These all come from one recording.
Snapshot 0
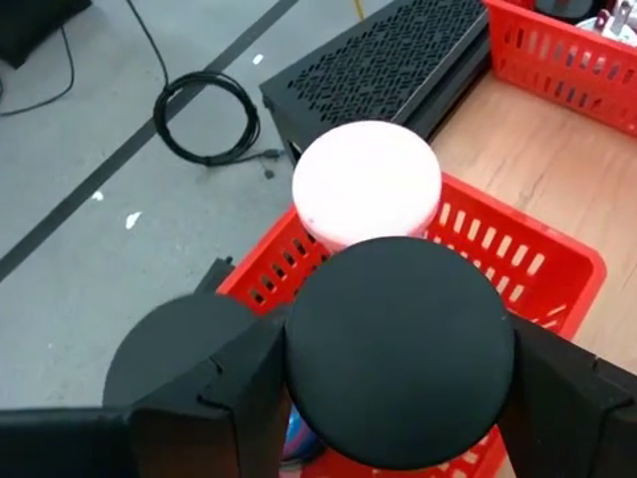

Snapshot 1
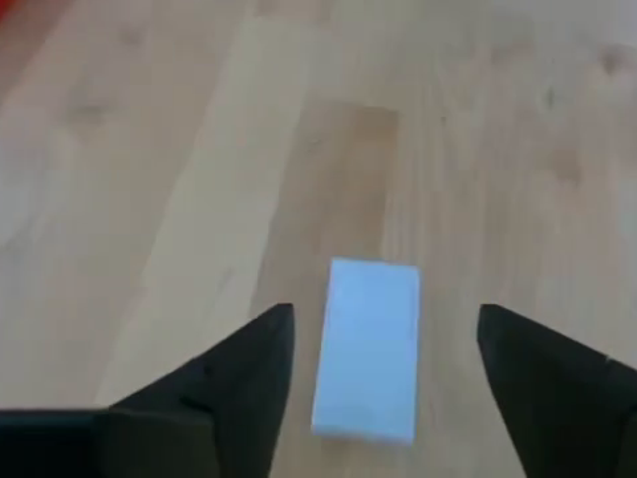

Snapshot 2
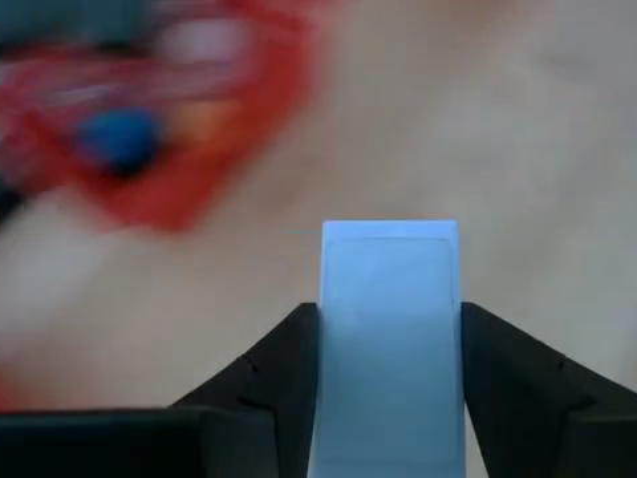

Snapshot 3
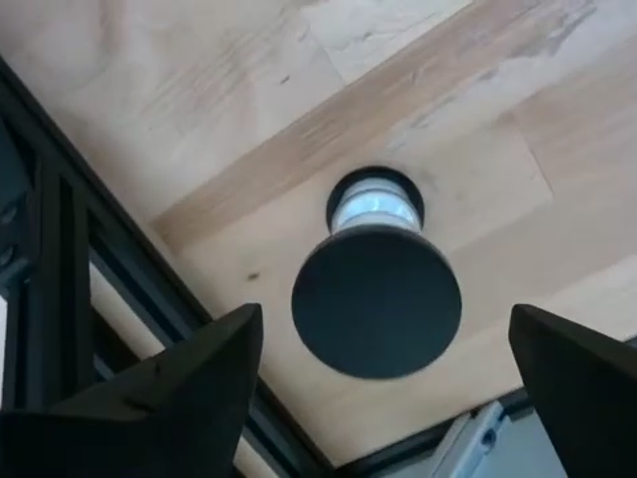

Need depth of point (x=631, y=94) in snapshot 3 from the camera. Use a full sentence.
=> Point (x=631, y=94) in snapshot 3 lies at roughly 177 millimetres from the camera.
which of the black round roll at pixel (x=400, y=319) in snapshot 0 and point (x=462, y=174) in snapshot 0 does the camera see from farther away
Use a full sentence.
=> Comparing how far the black round roll at pixel (x=400, y=319) in snapshot 0 and point (x=462, y=174) in snapshot 0 are from the camera, the farther is point (x=462, y=174) in snapshot 0.
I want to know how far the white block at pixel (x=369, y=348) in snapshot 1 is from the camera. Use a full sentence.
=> The camera sees the white block at pixel (x=369, y=348) in snapshot 1 at a depth of 145 millimetres.
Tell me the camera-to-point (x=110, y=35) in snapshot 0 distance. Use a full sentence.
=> The camera is separated from point (x=110, y=35) in snapshot 0 by 1790 millimetres.
